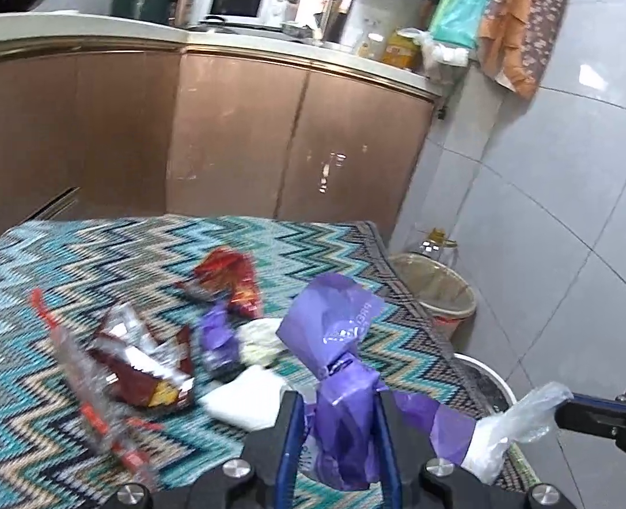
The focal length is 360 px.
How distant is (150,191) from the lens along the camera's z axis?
3.749 ft

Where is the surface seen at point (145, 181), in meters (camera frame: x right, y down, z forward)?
(-0.561, -0.260, 1.081)

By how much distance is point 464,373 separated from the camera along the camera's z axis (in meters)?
0.351

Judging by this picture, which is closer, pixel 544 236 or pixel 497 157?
pixel 544 236

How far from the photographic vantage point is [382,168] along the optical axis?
1.263 meters

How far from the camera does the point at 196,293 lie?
355 millimetres

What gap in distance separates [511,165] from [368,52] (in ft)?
3.196

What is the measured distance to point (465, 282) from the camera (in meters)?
0.972

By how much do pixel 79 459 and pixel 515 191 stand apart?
1008mm

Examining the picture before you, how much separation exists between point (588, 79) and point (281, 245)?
0.781 m

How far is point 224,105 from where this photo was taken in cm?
115.6

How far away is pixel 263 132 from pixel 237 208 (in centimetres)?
31.8

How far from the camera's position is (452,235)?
1162mm

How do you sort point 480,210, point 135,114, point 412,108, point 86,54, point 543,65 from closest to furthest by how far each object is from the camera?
point 86,54 → point 543,65 → point 135,114 → point 480,210 → point 412,108

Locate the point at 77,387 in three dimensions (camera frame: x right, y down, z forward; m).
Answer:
(-0.177, 0.089, 0.205)

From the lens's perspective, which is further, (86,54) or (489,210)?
(489,210)

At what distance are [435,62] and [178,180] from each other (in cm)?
100.4

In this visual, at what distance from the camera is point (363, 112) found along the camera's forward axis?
116.1 centimetres

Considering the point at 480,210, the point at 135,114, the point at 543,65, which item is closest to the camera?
the point at 543,65

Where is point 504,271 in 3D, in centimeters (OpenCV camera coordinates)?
(48.9, 3.0, 81.2)

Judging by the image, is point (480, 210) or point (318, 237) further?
point (480, 210)

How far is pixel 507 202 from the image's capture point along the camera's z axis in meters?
0.858
